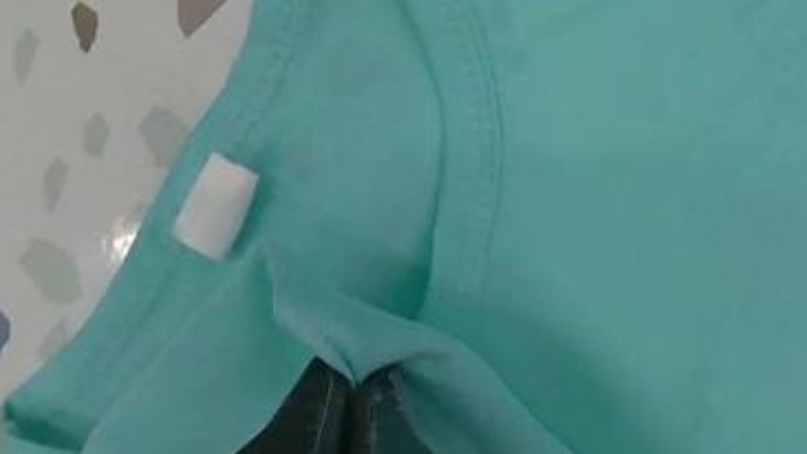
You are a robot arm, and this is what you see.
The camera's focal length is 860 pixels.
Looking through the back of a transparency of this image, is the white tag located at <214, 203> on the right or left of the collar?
right
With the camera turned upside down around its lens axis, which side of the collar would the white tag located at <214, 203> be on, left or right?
right
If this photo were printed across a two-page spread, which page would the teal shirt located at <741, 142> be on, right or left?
right
